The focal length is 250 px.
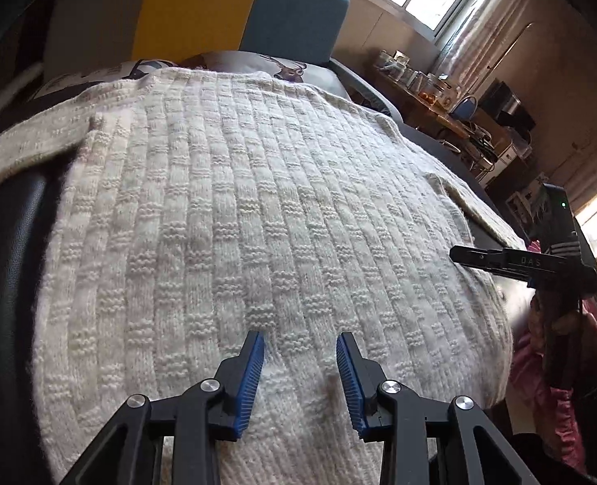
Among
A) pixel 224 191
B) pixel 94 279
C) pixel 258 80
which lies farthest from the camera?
pixel 258 80

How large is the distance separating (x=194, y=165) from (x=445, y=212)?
0.314m

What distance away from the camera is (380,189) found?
0.269 metres

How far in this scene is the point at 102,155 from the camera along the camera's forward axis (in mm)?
148

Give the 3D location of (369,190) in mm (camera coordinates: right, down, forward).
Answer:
(74, -56, 257)

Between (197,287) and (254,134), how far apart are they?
0.175m

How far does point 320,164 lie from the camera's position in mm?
252

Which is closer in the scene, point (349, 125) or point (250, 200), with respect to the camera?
point (250, 200)

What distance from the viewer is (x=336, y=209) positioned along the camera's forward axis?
0.700 feet

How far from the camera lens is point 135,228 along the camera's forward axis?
0.134m

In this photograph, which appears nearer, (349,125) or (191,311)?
(191,311)

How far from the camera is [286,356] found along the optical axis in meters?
0.126

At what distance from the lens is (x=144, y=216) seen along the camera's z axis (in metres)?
0.139

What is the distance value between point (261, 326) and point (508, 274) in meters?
0.306

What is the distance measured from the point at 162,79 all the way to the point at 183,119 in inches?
4.59

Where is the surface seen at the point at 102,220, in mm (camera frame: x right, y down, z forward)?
(-124, -18, 125)

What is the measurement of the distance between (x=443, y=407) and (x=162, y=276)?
0.150 m

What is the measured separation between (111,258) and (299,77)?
0.791 m

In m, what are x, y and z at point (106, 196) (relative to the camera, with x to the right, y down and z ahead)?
(-0.129, -0.036, 0.134)

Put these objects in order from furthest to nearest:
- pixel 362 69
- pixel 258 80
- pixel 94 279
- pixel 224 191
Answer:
1. pixel 362 69
2. pixel 258 80
3. pixel 224 191
4. pixel 94 279

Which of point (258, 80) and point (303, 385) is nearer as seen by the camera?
point (303, 385)

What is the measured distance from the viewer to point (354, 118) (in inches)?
15.30

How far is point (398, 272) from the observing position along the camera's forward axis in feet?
0.646
